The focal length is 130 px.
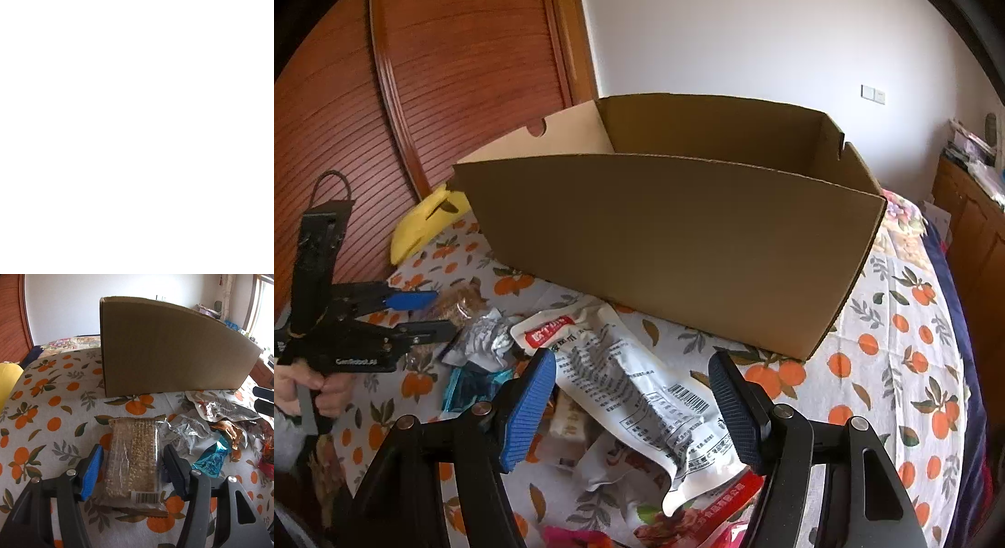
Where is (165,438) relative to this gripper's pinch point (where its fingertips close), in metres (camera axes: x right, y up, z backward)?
(0.033, 0.009, -0.002)

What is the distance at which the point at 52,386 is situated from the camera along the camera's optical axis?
177mm

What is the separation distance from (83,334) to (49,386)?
182.1 centimetres

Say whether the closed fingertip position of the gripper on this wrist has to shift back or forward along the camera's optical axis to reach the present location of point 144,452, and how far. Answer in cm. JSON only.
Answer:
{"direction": "back", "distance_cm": 2.5}

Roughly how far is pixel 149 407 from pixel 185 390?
0.074 meters

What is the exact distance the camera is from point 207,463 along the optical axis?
0.381 ft

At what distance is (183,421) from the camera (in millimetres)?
145

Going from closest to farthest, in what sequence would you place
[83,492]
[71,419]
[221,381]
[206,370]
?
1. [83,492]
2. [71,419]
3. [206,370]
4. [221,381]

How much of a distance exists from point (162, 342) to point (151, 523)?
0.178m

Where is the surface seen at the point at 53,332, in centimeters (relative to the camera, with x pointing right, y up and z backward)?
(-117.8, 113.2, -131.4)

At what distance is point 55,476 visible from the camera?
99mm

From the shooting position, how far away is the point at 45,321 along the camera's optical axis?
3.674 ft

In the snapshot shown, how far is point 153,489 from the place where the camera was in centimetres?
8.4

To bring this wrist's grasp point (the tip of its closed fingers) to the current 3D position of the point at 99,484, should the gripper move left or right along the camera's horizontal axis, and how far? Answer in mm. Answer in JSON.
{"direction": "left", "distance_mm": 32}

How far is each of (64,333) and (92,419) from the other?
6.384ft

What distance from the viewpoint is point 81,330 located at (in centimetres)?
145.7

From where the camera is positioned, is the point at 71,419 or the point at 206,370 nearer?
the point at 71,419

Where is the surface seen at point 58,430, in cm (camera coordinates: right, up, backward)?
(-9.3, -2.2, -13.3)

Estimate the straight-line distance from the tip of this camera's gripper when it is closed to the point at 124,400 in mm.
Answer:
68

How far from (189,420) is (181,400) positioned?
0.053m

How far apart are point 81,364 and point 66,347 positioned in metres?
0.781

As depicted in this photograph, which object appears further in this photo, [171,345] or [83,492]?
[171,345]

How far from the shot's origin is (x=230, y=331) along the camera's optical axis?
0.113 metres

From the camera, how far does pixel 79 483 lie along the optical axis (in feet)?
0.214

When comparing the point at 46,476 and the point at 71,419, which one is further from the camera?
the point at 71,419

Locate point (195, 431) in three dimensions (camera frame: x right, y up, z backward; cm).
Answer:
(6.6, -2.2, -13.4)

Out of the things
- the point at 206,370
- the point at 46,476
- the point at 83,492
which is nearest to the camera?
the point at 83,492
